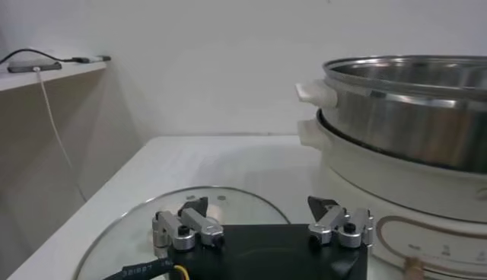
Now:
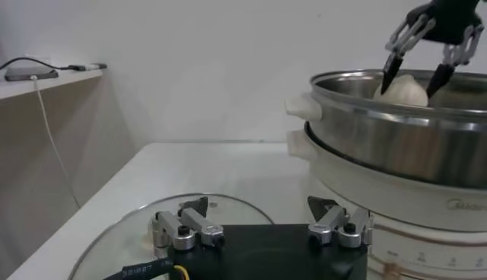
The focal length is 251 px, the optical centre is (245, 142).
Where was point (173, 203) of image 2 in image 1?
[180, 196]
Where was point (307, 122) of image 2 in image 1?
[320, 111]
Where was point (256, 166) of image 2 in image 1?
[263, 158]
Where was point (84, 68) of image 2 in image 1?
[88, 61]
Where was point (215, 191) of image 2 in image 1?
[223, 184]
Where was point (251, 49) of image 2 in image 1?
[258, 38]
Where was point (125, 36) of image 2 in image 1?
[128, 27]
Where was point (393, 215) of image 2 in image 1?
[414, 206]
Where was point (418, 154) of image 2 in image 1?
[444, 139]
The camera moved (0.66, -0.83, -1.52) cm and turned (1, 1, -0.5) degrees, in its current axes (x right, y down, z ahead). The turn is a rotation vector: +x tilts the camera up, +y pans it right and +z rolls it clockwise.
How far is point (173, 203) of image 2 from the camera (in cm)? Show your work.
In image 1: (180, 196)
Lens distortion: small
Without the rotation = (180, 196) rotated by (-1, -1, 0.5) degrees = (175, 200)
Shift in y = 200 - 203 = -3 px, too small to triangulate
Estimated depth ≈ 44.9 cm
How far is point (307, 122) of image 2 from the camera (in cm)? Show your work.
In image 1: (320, 111)
Lens distortion: small
Without the rotation = (320, 111) rotated by (-1, -1, 0.5) degrees = (315, 116)
Shift in x = 315 - 307 = 8 px, too small to triangulate
Estimated depth ≈ 37.4 cm
